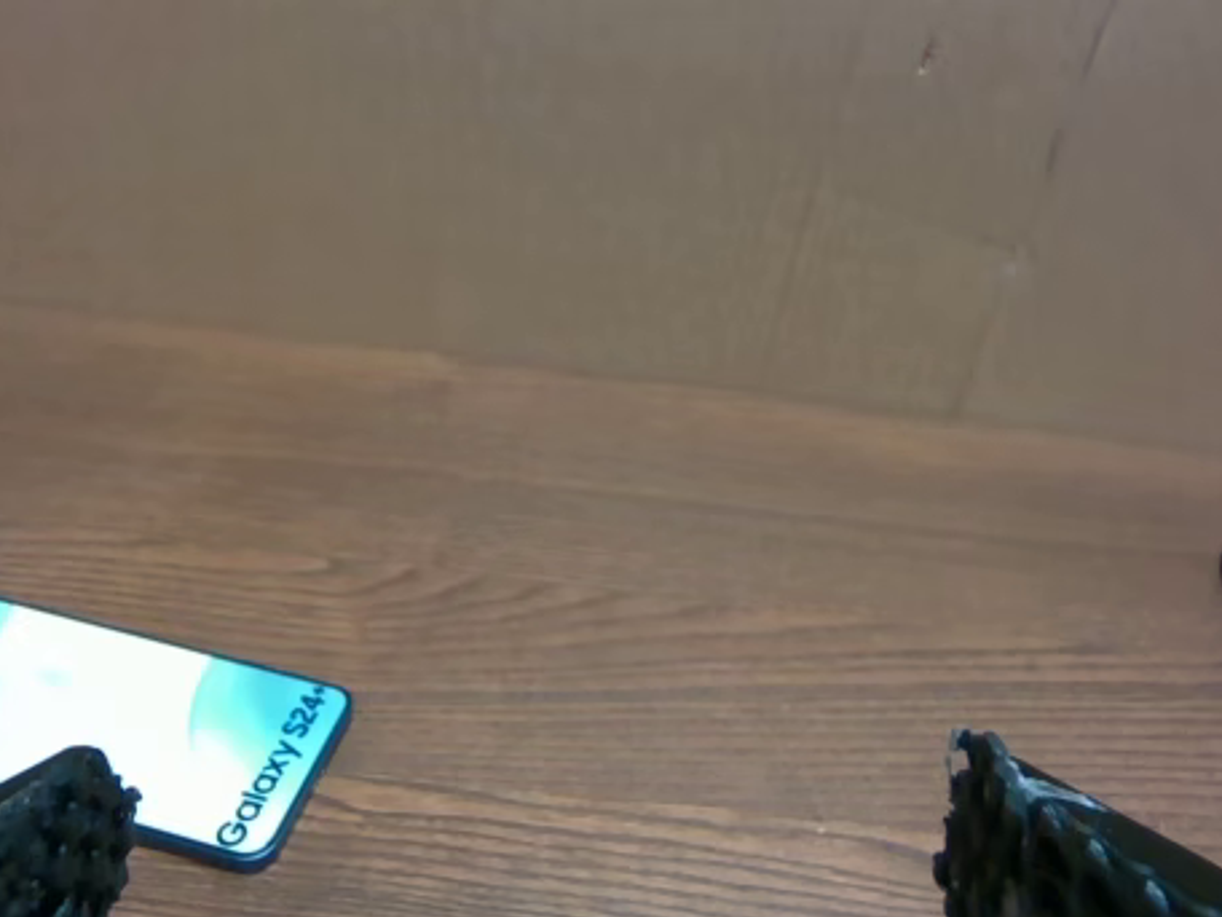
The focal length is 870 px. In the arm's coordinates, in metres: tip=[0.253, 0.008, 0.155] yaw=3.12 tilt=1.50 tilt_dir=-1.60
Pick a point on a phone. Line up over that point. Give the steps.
Phone: at (22, 682)
Where the gripper would land: below the picture
Gap right in the picture ≈ -0.162 m
Gap up in the picture ≈ 0.160 m
Picture right, in the arm's axes = (cos(yaw), sin(yaw)) = (cos(3.12), sin(3.12)) = (-1.000, 0.022)
Picture up, in the arm's axes = (-sin(yaw), cos(yaw)) = (-0.022, -1.000)
Move = gap right × picture right + gap up × picture up = -0.162 × (-1.000, 0.022) + 0.160 × (-0.022, -1.000) = (0.158, -0.164) m
Goal = tip + move = (0.253, 0.008) + (0.158, -0.164) = (0.411, -0.156) m
Length of the move = √(0.158² + (-0.164)²) = 0.228 m
Lined up before the move (within 0.02 m)? 0.228 ≥ 0.02, so no
